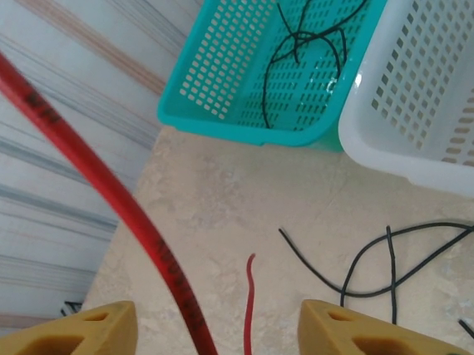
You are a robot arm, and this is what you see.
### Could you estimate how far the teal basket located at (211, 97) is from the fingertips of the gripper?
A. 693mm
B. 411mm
B

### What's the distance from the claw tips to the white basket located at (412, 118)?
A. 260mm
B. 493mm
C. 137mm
A

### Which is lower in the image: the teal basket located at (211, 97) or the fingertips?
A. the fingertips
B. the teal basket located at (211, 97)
A

